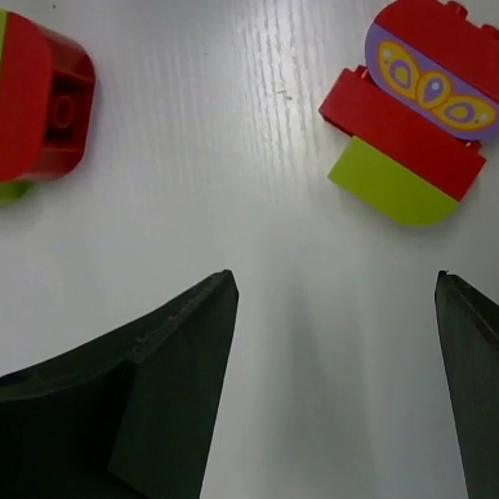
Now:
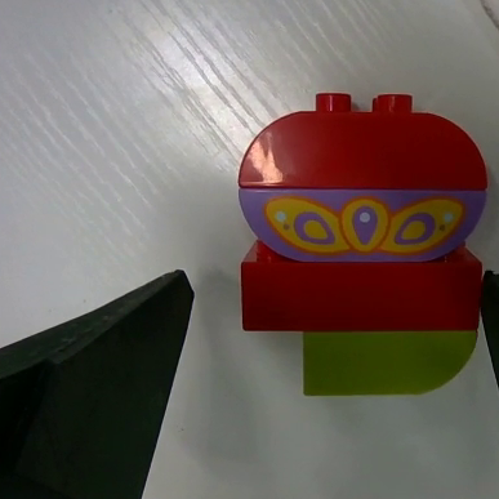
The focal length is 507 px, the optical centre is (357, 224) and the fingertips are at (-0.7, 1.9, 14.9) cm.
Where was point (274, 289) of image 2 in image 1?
[354, 96]
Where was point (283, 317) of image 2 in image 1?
[348, 118]
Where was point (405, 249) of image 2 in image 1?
[447, 121]
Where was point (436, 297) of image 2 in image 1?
[447, 163]
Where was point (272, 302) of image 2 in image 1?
[348, 104]
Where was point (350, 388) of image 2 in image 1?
[358, 192]
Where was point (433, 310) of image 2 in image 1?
[441, 170]
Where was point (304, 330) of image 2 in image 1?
[357, 136]
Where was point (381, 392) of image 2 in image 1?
[376, 207]
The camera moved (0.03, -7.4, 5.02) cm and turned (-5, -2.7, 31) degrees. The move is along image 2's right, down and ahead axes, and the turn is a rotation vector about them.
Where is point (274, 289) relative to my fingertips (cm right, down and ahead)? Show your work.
In image 1: (354, 96)
Lens distortion: small
With the camera's turn undone = (354, 96) rotated by (5, 2.7, -31) degrees = (298, 64)
Disparity in y = 64 - 289 = -225 px
Pixels from centre = 64 - 224 = -160 px
Depth = (focal length · move down - pixels from centre · move ahead) / disparity = (507 · (-7.4) - (-160) · 5.02) / (-225) = (-3751.8 - (-803.2)) / (-225) = -2948.6 / (-225) = 13.1 cm
Right of the camera = (x - centre x) · depth / focal length = (274 - 357) · 13.1 / 507 = -2.1 cm
Down from the camera = (y - centre y) · depth / focal length = (289 - 224) · 13.1 / 507 = 1.7 cm
Offset = (right, down, depth) - fingertips = (-2.1, 1.7, 13.1) - (-0.7, 1.9, 14.9) = (-1.4, -0.2, -1.8) cm
If I closed now, would that point be between the fingertips? maybe
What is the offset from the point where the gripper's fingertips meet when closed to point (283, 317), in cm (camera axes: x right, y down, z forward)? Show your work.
In image 1: (348, 118)
Lens distortion: small
With the camera's turn undone = (348, 118) rotated by (5, 2.7, -31) degrees = (305, 87)
Disparity in y = 87 - 317 = -230 px
Pixels from centre = 87 - 224 = -137 px
Depth = (focal length · move down - pixels from centre · move ahead) / disparity = (507 · (-7.4) - (-137) · 5.02) / (-230) = (-3751.8 - (-687.74)) / (-230) = -3064.06 / (-230) = 13.3 cm
Right of the camera = (x - centre x) · depth / focal length = (283 - 357) · 13.3 / 507 = -1.9 cm
Down from the camera = (y - centre y) · depth / focal length = (317 - 224) · 13.3 / 507 = 2.4 cm
Offset = (right, down, depth) - fingertips = (-1.9, 2.4, 13.3) - (-0.7, 1.9, 14.9) = (-1.2, 0.5, -1.6) cm
If I closed now, would that point be between the fingertips? yes
